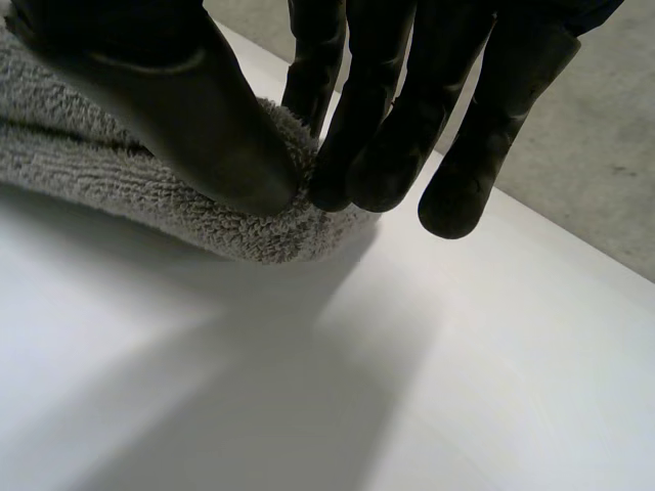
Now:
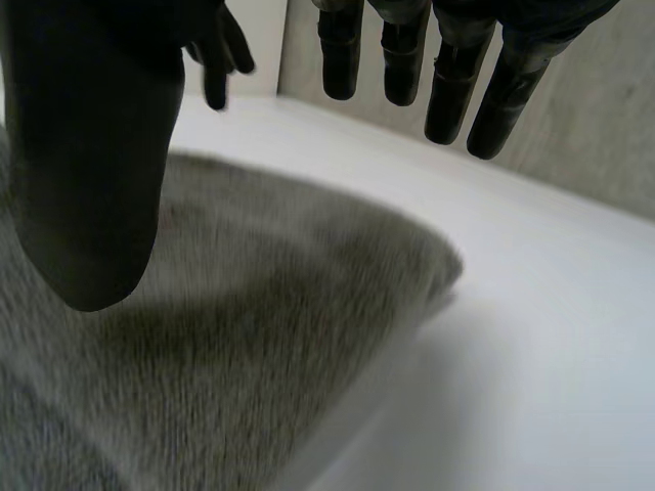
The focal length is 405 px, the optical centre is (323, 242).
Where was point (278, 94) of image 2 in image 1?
out of view
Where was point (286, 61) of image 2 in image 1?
out of view
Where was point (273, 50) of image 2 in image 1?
out of view
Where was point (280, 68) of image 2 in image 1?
out of view
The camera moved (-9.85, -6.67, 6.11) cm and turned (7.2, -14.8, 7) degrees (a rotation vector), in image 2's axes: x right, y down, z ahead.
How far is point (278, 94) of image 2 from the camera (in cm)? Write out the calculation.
Same point in image 1: out of view, so can't triangulate
Estimated depth ≈ 95.2 cm
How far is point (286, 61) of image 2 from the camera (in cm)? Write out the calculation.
Same point in image 1: out of view, so can't triangulate
Estimated depth ≈ 92.3 cm
